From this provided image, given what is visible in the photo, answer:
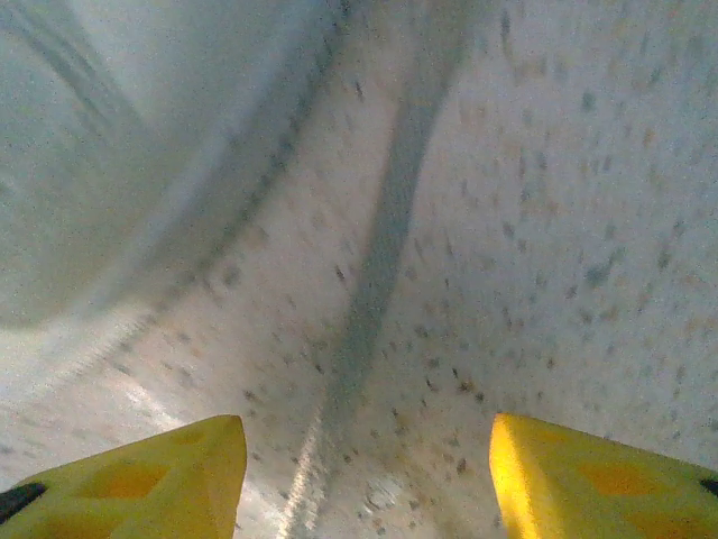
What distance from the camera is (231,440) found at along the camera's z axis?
0.282ft

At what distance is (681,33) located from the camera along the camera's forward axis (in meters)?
0.095

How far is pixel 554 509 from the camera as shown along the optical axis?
0.064m

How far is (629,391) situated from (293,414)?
79 mm

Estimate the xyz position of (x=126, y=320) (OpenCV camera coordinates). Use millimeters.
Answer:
(-59, 12, 110)

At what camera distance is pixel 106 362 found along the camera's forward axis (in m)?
0.111

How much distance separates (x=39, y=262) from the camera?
0.367ft

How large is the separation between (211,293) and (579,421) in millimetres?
92

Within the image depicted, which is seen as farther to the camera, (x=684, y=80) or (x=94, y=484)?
(x=684, y=80)

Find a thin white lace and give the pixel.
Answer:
(376, 281)

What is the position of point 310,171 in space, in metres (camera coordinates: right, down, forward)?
(-0.012, -0.024, 0.104)

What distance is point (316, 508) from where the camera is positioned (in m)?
0.107

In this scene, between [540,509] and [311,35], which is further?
[311,35]

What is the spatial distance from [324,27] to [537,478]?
0.103 m

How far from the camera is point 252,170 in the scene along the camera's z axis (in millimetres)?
105

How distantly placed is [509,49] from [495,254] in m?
0.046

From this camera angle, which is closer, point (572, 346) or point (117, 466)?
point (117, 466)

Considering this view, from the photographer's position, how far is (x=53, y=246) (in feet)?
0.365
